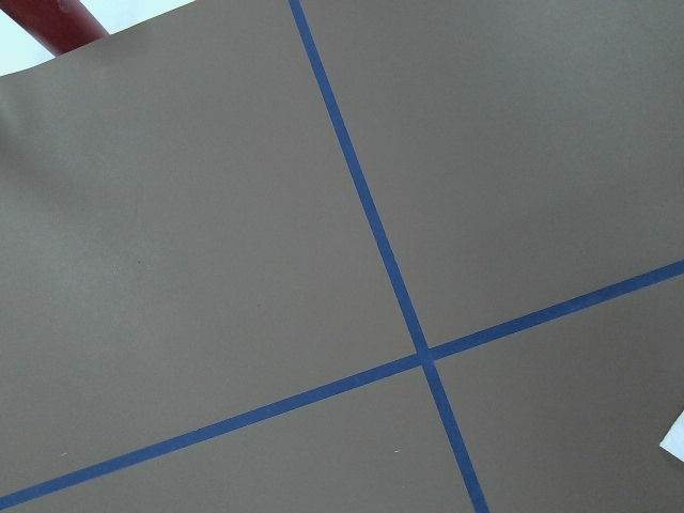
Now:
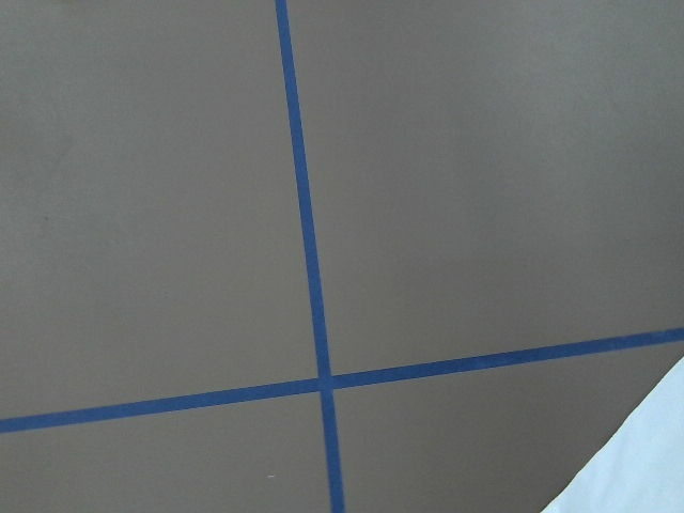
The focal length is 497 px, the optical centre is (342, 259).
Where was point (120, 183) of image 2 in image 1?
[195, 215]
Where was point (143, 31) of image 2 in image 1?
[182, 73]
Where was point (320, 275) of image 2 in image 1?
[396, 257]
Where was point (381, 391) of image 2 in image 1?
[479, 353]
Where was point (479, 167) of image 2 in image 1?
[525, 121]
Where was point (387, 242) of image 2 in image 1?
[452, 212]
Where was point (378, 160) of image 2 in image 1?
[426, 138]
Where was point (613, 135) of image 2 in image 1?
[652, 57]
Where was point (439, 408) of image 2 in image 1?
[540, 358]
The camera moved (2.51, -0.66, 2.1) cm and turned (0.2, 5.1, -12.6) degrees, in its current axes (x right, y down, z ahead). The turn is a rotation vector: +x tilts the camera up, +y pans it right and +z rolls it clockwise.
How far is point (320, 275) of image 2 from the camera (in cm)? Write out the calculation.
In image 1: (396, 257)
Lens distortion: small
Without the rotation = (396, 257) rotated by (-0.2, -5.1, 12.6) degrees = (351, 266)
Parallax in x = 351 − 320 = 31 px
Pixels from centre = 351 − 342 = 9 px
Depth = (focal length × move right − pixels from centre × move ahead) / parallax = (497 × 2.51 − 9 × 2.1) / 31 = (1247.47 − 18.9) / 31 = 1228.57 / 31 = 39.6 cm
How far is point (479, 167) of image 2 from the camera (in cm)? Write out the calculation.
In image 1: (525, 121)
Lens distortion: small
Without the rotation = (525, 121) rotated by (-0.2, -5.1, 12.6) degrees = (501, 164)
Parallax in x = 501 − 479 = 22 px
Pixels from centre = 501 − 342 = 159 px
Depth = (focal length × move right − pixels from centre × move ahead) / parallax = (497 × 2.51 − 159 × 2.1) / 22 = (1247.47 − 333.9) / 22 = 913.57 / 22 = 41.5 cm
